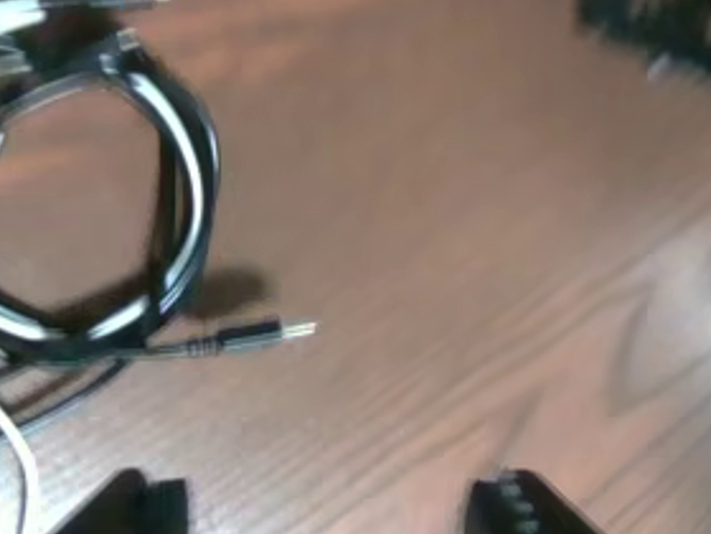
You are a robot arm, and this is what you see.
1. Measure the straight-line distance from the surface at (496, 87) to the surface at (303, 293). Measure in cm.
13.0
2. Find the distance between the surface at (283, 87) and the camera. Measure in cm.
30.4
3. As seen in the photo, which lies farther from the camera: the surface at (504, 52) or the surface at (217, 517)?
surface at (504, 52)
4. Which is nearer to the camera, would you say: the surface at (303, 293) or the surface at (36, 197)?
surface at (36, 197)
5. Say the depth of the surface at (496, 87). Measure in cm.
36.1
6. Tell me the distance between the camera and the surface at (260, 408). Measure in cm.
30.4
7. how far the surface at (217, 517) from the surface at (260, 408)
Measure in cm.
4.1
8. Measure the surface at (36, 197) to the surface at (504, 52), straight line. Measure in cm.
20.9
